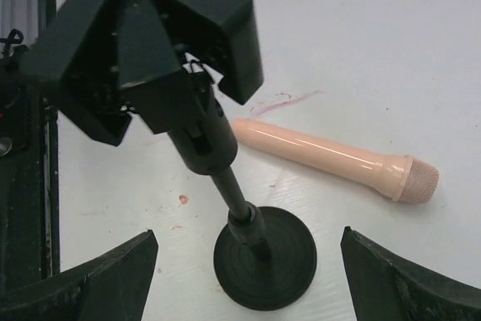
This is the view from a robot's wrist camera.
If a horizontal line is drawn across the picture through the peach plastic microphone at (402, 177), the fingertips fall below it.
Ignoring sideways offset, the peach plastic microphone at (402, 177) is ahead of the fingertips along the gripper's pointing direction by 0.138 m.
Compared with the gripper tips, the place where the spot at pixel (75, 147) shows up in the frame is higher.
